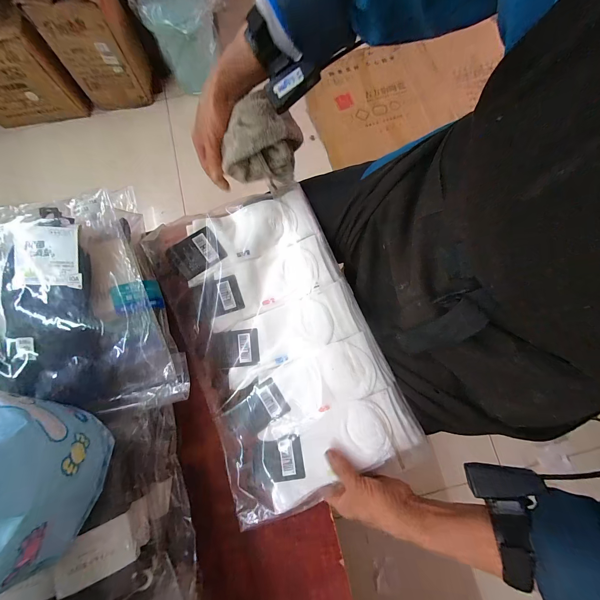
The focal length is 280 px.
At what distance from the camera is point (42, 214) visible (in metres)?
0.33

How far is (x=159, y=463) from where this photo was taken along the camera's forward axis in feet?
1.13

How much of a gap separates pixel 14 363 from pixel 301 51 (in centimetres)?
49.8

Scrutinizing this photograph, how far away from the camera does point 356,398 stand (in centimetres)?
37.7

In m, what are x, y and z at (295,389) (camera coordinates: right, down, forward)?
(-0.006, 0.127, 0.391)

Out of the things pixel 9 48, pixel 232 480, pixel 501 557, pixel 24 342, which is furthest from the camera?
pixel 9 48

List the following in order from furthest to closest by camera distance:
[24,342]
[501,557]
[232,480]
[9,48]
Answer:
1. [9,48]
2. [232,480]
3. [24,342]
4. [501,557]

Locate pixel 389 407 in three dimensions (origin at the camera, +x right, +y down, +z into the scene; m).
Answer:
(0.122, 0.145, 0.374)

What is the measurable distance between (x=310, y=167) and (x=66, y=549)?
1198 millimetres

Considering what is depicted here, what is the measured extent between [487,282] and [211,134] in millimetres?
388

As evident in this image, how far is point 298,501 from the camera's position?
14.15 inches

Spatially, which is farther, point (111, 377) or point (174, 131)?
point (174, 131)

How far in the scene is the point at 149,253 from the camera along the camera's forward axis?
0.39 meters

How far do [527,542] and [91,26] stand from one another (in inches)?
61.69

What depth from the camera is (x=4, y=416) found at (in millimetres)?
234

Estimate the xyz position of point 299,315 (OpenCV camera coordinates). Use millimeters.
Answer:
(0, 23, 416)

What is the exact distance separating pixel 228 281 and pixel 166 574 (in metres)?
0.36

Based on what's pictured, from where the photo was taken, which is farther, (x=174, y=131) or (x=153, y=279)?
(x=174, y=131)

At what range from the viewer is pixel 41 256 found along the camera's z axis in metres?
0.33

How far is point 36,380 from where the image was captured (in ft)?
1.06

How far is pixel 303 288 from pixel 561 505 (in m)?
0.37

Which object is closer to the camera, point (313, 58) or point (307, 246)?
point (313, 58)

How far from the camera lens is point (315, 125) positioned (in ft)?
3.55
